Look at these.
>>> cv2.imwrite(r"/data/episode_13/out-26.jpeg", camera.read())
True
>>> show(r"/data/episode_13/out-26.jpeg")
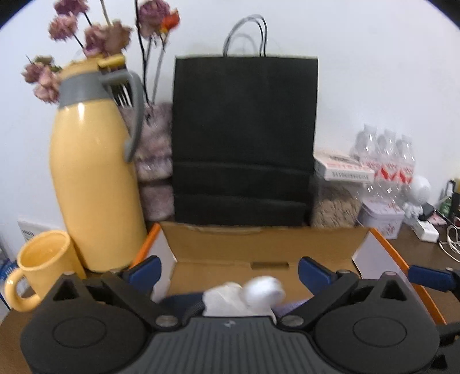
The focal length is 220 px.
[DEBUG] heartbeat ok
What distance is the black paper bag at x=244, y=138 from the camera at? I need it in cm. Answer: In this image, the depth of the black paper bag at x=244, y=138 is roughly 35.1 cm.
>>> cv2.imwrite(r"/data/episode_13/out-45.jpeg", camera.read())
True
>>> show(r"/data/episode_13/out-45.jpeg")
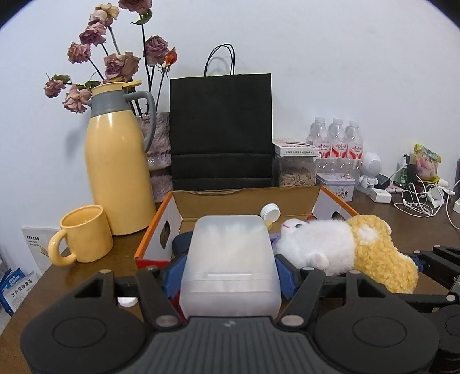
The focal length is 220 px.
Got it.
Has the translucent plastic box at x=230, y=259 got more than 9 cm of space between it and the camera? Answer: Yes
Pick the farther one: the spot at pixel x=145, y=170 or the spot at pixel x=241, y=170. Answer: Of the spot at pixel x=145, y=170 and the spot at pixel x=241, y=170, the one with the larger depth is the spot at pixel x=241, y=170.
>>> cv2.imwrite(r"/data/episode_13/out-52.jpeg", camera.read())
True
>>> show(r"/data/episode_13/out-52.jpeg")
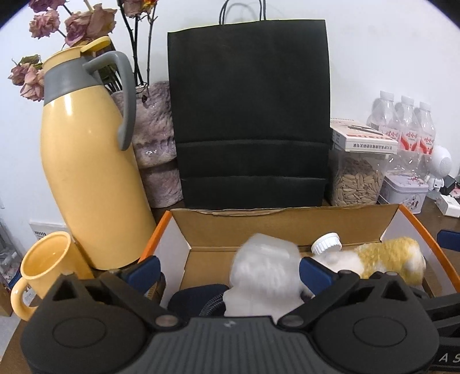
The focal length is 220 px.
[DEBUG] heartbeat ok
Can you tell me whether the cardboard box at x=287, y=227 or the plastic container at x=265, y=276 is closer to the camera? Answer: Of the cardboard box at x=287, y=227 and the plastic container at x=265, y=276, the camera is closer to the plastic container.
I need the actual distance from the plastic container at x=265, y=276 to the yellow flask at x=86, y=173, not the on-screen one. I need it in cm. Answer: As the crow flies, the plastic container at x=265, y=276 to the yellow flask at x=86, y=173 is 22.7 cm.
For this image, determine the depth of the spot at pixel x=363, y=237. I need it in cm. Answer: Relative to the camera, the spot at pixel x=363, y=237 sits at a depth of 26.6 cm.
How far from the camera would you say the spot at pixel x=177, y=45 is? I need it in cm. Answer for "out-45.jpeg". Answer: The z-distance from the camera to the spot at pixel x=177, y=45 is 47.8 cm.
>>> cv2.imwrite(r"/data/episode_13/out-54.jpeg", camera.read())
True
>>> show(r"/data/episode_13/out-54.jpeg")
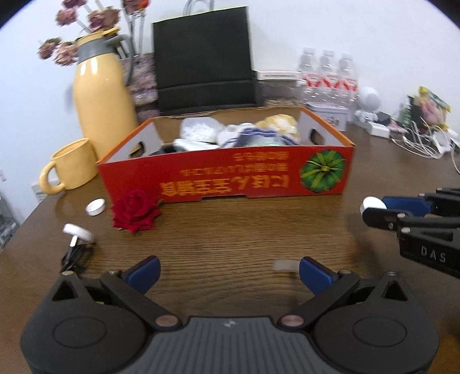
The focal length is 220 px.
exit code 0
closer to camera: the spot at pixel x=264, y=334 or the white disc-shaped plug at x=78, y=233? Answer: Of the spot at pixel x=264, y=334 and the white disc-shaped plug at x=78, y=233, the lower depth value goes to the spot at pixel x=264, y=334.
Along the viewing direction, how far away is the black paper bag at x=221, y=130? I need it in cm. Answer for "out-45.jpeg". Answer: The photo places the black paper bag at x=221, y=130 at a depth of 49.3 cm.
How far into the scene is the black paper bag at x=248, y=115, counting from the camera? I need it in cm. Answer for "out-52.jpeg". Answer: The black paper bag at x=248, y=115 appears at a camera distance of 30.6 cm.
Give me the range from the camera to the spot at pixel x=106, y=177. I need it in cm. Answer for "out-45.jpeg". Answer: Measured from the camera, the spot at pixel x=106, y=177 is 35.6 cm away.
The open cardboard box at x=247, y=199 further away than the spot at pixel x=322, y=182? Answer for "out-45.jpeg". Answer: No
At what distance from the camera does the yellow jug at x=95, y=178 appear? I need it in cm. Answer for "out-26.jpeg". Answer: The yellow jug at x=95, y=178 sits 23.6 cm from the camera.
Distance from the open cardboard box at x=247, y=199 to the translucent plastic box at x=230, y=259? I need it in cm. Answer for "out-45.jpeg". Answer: The distance from the translucent plastic box at x=230, y=259 to the open cardboard box at x=247, y=199 is 31.6 cm.
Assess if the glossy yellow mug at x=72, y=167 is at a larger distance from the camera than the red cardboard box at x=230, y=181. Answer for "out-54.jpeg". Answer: Yes
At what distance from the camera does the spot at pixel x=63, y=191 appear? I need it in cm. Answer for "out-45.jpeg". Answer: The distance from the camera to the spot at pixel x=63, y=191 comes out to 65.8 cm.
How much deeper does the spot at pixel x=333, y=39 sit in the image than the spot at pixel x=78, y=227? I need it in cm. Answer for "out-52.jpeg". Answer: The camera's distance to the spot at pixel x=333, y=39 is greater than its distance to the spot at pixel x=78, y=227 by 5.5 cm.
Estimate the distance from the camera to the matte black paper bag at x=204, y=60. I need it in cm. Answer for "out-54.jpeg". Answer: The matte black paper bag at x=204, y=60 lies at roughly 43.0 cm from the camera.
